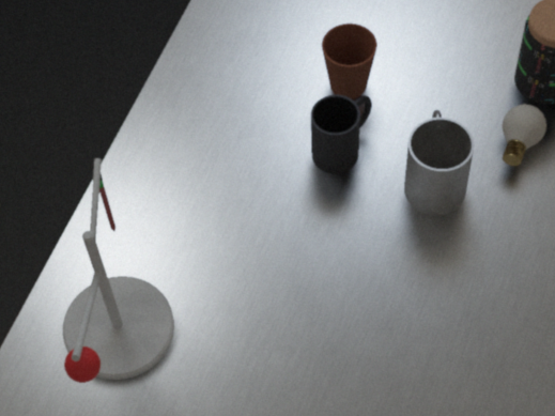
Is the ball at (82, 366) further back in the scene than the cup at (349, 51)? Answer yes or no.
No.

Is point (395, 10) further back in the scene than point (455, 312)? Answer yes or no.
Yes.

Is point (37, 250) further back in the scene than point (542, 107)? Answer yes or no.
Yes.

Let me know the depth of the bulb at (522, 132). Round it. Don't use digits.
One hundred sixty-seven centimetres.

Checking: how far is the mug at (337, 119) from my camera right now? Round it. Don't use digits.
One hundred seventy centimetres.

What's the z-distance of point (103, 344) from the camera? Round it. Don't use digits.
One hundred fifty-seven centimetres.

Work out how far point (551, 48) is from the camera's viewpoint. Round it. Don't use digits.
One hundred sixty-five centimetres.

The bulb at (522, 132) from the cup at (349, 51), distance? Round it. Don't use digits.
Twenty-seven centimetres.

